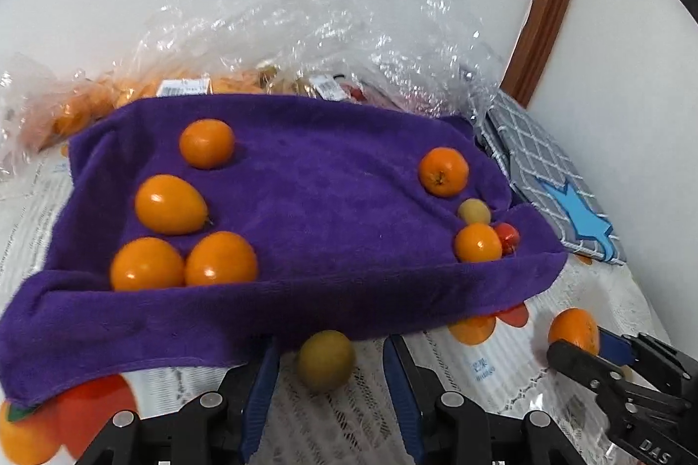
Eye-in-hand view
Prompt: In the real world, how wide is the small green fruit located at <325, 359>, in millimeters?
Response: Approximately 26 mm

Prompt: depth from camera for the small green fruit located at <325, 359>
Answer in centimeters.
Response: Approximately 11.3 cm

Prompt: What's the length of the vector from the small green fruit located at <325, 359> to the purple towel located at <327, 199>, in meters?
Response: Approximately 0.122 m

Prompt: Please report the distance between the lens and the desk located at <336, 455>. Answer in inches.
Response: Approximately 4.2 in

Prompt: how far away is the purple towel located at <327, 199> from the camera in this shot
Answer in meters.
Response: Approximately 0.204 m

